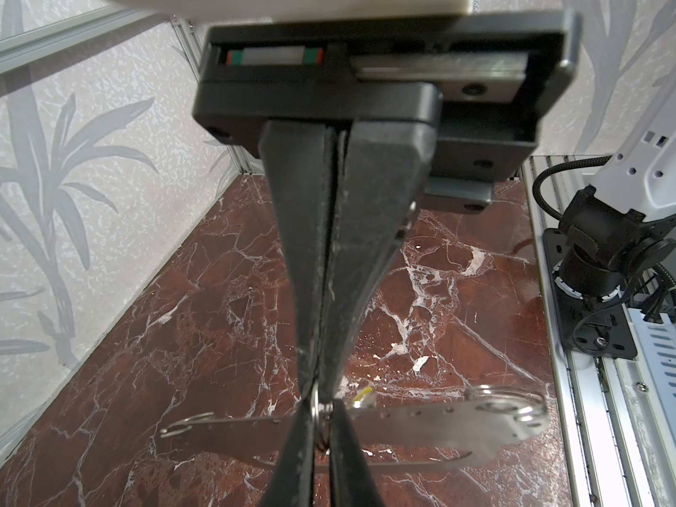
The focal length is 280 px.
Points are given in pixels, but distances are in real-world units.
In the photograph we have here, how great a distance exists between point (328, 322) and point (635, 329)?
48.1 cm

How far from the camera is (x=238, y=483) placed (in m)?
0.336

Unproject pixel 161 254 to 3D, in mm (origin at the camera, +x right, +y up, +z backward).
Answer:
(-413, -2, -641)

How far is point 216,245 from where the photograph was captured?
0.627 metres

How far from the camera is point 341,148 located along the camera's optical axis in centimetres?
8.1

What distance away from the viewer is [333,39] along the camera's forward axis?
0.078 meters

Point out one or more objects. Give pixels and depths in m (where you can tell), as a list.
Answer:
- keyring (318,412)
- table (181,328): 0.496 m
- keys (423,417)

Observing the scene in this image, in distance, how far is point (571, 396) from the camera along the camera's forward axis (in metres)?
0.346

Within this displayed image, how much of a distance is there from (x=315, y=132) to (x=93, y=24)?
2.148 ft

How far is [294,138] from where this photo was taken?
79mm

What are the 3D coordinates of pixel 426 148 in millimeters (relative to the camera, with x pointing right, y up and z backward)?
(21, 24, -71)

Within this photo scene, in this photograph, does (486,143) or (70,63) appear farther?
(70,63)

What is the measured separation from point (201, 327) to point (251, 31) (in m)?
0.496

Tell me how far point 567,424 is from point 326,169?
0.408 m

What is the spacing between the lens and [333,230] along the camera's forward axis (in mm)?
80

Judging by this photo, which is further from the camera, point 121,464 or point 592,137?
point 592,137

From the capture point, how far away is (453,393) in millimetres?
366

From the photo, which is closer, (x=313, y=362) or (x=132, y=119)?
(x=313, y=362)
